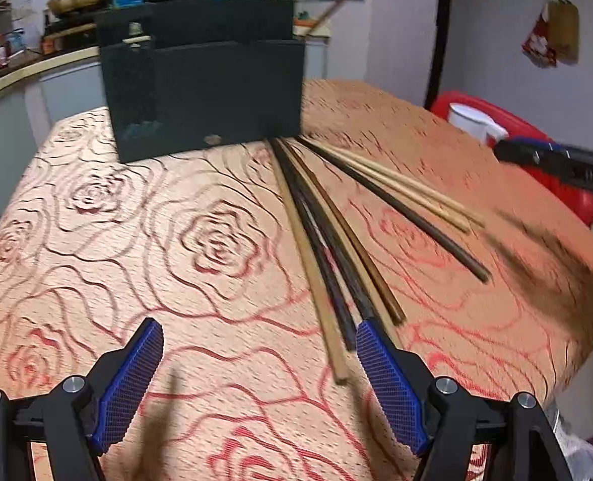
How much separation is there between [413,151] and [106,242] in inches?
13.57

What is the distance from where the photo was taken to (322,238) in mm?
213

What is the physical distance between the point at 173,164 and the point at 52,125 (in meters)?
1.016

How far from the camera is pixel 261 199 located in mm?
246

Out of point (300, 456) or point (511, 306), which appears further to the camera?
point (511, 306)

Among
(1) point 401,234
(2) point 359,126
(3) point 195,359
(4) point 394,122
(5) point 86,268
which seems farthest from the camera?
(4) point 394,122

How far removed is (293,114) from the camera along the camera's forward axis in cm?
32.9

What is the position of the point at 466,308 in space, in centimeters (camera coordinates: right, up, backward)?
(11.2, -4.3, -17.7)

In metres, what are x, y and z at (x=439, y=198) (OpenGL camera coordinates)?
(0.138, 0.040, -0.275)

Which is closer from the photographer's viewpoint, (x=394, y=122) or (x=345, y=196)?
(x=345, y=196)

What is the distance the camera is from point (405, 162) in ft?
1.074

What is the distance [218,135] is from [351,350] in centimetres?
25.6

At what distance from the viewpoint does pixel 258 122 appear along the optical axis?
318 mm

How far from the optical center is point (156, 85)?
246mm

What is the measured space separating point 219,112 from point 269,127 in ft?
0.195

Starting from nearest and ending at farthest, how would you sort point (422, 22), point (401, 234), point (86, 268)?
point (86, 268) < point (401, 234) < point (422, 22)

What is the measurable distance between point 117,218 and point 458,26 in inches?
100.03

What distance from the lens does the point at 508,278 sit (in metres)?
0.201

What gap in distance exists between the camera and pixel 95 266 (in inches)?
6.89

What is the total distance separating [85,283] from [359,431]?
17.9 centimetres

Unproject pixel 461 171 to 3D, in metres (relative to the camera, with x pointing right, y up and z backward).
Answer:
(0.201, 0.082, -0.333)

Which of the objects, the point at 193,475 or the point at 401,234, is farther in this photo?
the point at 401,234

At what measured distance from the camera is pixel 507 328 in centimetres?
16.5
